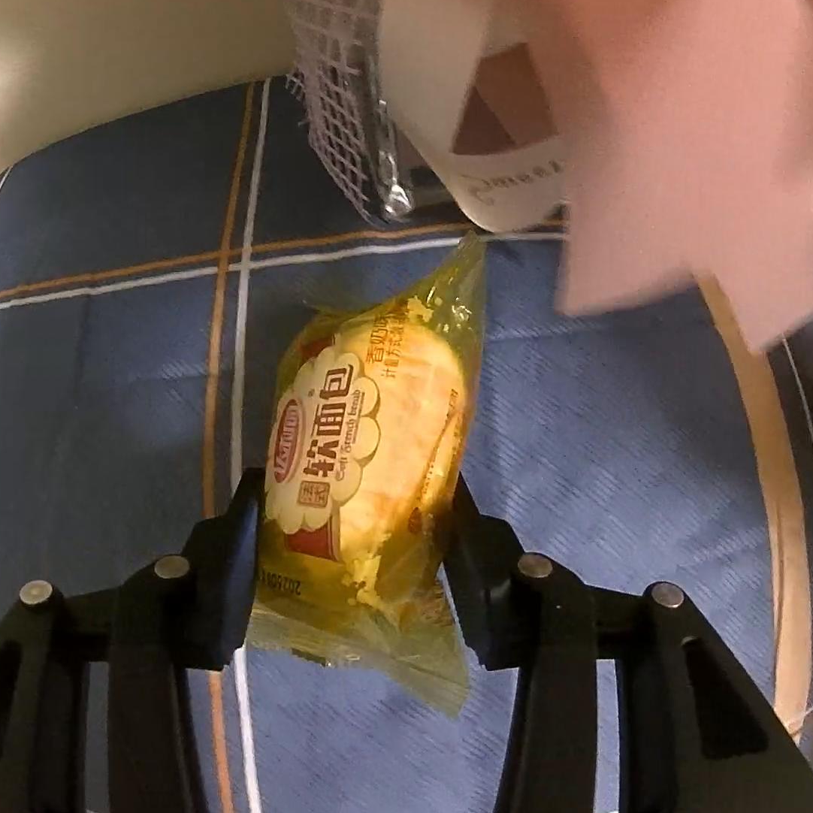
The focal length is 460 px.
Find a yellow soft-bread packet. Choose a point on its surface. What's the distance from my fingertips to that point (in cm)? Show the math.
Where the fingertips would meet: at (346, 481), depth ≈ 13.1 cm
Yellow soft-bread packet: at (376, 390), depth ≈ 9.5 cm
Ahead = object depth − fingertip depth = 9.5 − 13.1 = -3.6 cm
Right of the fingertips ≈ 0.6 cm
Down from the fingertips ≈ -2.9 cm
Distance = √(ahead² + right² + down²) = √((-3.6)² + 0.6² + (-2.9)²) = 4.7 cm
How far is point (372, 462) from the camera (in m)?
0.089
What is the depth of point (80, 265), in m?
0.183
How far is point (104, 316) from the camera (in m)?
0.168
